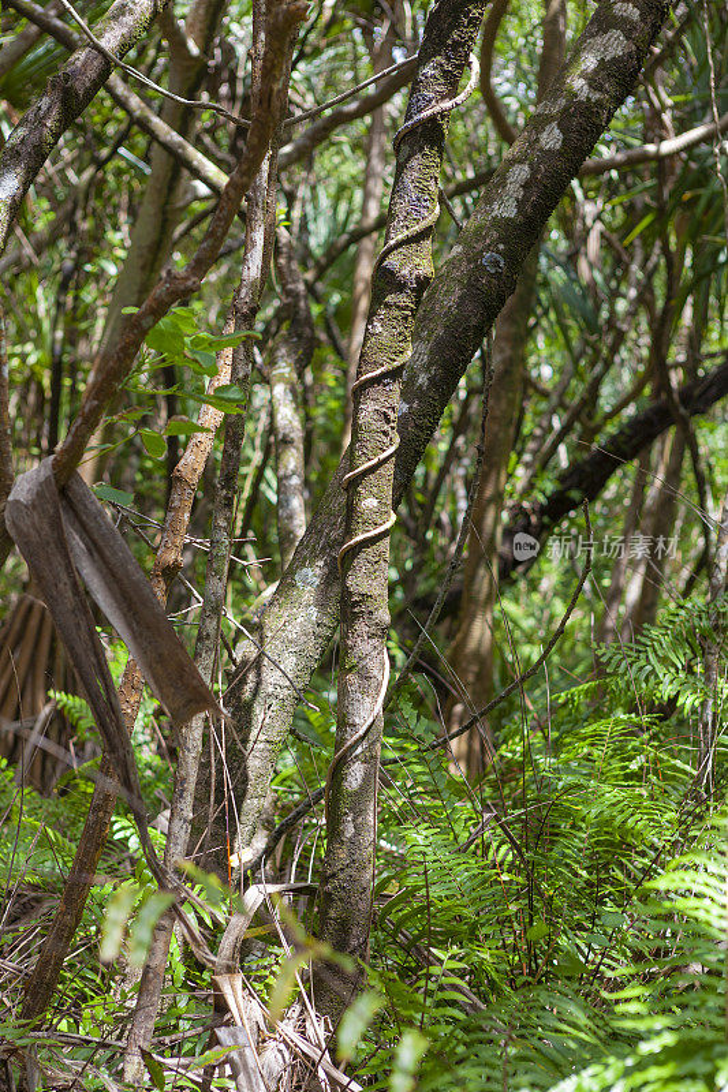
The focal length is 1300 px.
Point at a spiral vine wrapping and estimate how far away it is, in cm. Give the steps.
Location: (379, 376)
Opposite edges: (324, 812), (471, 53)
Apparent size = √((471 - 324)² + (812 - 53)²) = 773 px
Actual size ≈ 154.4 cm
Depth = focal length × actual size / apparent size = 1300 × 154.4 / 773 = 259.7 cm
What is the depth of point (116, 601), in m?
2.148
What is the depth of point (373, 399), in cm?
255.0
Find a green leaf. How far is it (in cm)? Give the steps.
Location: (357, 1024)
Opposite edges: (339, 1059), (373, 991)
Apparent size = √((373 - 339)² + (1059 - 991)²) = 76 px
Actual size ≈ 11.7 cm
Depth = focal length × actual size / apparent size = 1300 × 11.7 / 76 = 200.1 cm
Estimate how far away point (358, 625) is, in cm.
252.4
